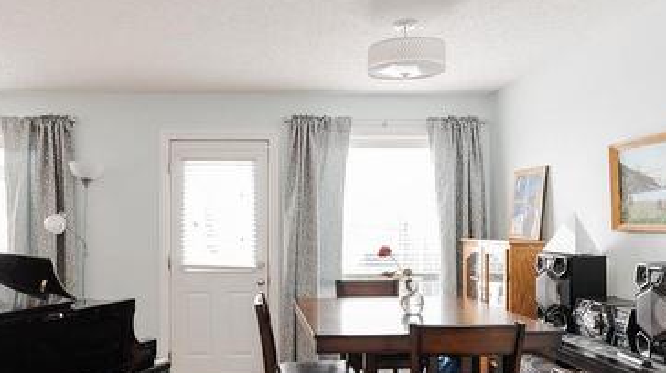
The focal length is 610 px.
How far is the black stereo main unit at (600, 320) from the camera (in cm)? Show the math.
Opposite edges: (571, 323), (635, 323)
Physical size ≈ 31.6 cm
Apparent size = 635 - 571 = 64 px
Depth = focal length * physical size / apparent size = 610 * 31.6 / 64 = 301.2 cm
